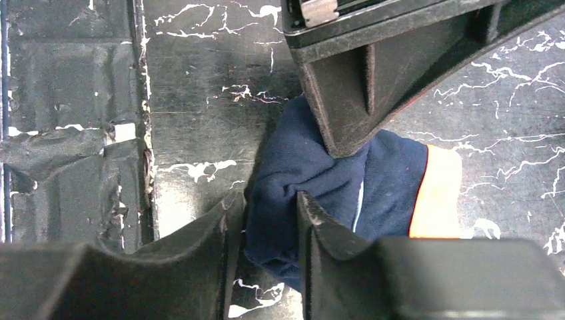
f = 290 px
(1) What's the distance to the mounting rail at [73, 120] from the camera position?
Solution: About 15.5 centimeters from the camera.
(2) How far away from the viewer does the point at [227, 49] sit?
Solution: 17.3 centimeters from the camera.
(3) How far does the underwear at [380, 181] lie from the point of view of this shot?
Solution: Its depth is about 16.0 centimeters.
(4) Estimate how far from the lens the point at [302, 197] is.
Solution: Somewhere near 13.2 centimeters.
